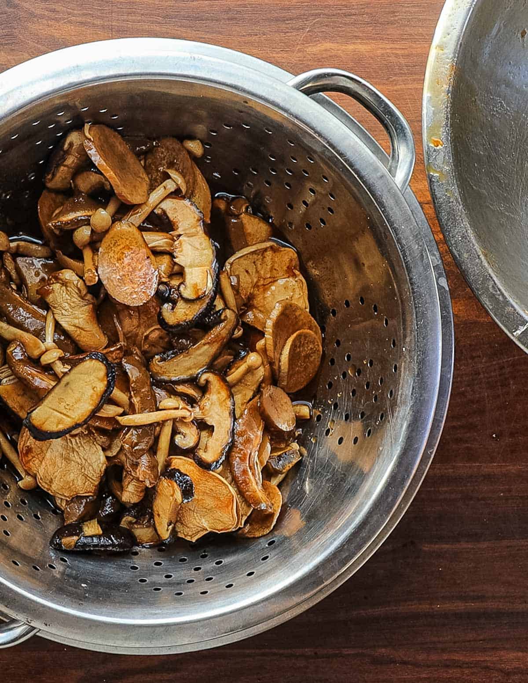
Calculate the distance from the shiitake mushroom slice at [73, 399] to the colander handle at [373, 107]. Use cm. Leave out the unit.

19.9

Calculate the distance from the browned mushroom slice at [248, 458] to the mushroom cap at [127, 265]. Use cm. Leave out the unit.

11.4

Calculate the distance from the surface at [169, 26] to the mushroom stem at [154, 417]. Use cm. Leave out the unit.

21.7

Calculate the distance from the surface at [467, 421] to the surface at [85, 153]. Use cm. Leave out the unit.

25.6

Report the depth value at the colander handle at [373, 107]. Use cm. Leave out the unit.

43.5

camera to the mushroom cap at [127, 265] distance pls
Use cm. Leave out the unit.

45.3

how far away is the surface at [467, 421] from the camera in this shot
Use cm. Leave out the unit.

52.1

